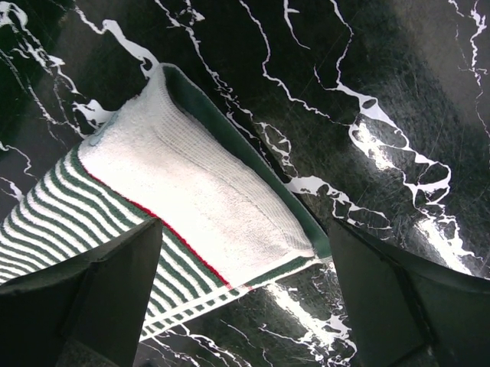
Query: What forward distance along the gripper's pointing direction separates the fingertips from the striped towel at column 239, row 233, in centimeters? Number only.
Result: 3.4
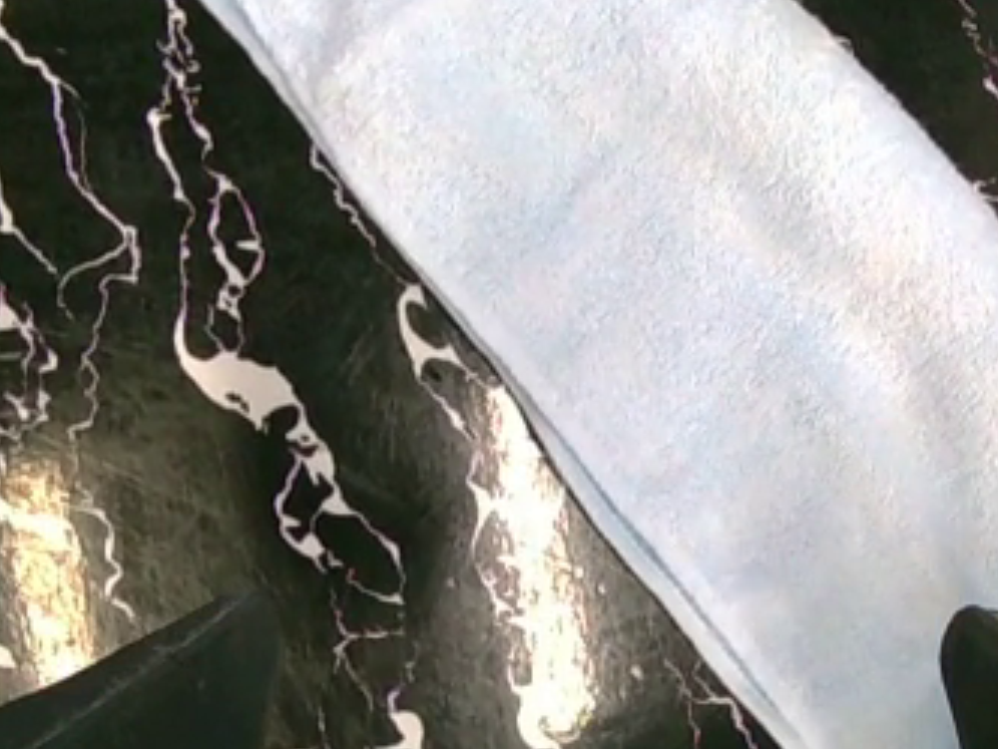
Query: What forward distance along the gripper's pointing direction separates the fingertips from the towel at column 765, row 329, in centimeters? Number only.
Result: 15.9
